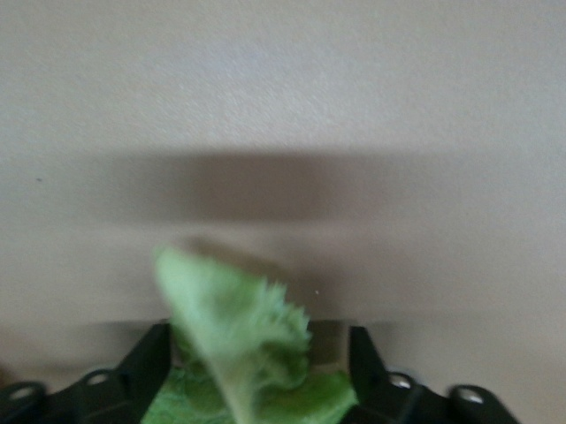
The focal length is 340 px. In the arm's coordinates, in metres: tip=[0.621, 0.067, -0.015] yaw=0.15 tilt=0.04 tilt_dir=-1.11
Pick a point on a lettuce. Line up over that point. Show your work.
Lettuce: pixel (242, 339)
Where the gripper would land: (262, 337)
Error right in the image: about -0.005 m
Error up in the image: about 0.020 m
Image right, in the arm's axes = (cos(yaw), sin(yaw)) = (cos(0.15), sin(0.15)) = (0.989, 0.149)
Image up, in the arm's axes = (-sin(yaw), cos(yaw)) = (-0.149, 0.989)
Move = error right * image right + error up * image up = -0.005 * (0.989, 0.149) + 0.020 * (-0.149, 0.989) = (-0.008, 0.019) m
Target = tip + move = (0.621, 0.067) + (-0.008, 0.019) = (0.613, 0.086) m
Distance to move = sqrt((-0.008)^2 + 0.019^2) = 0.021 m
Lined up before moving (within 0.02 m)? 0.021 >= 0.02, so no
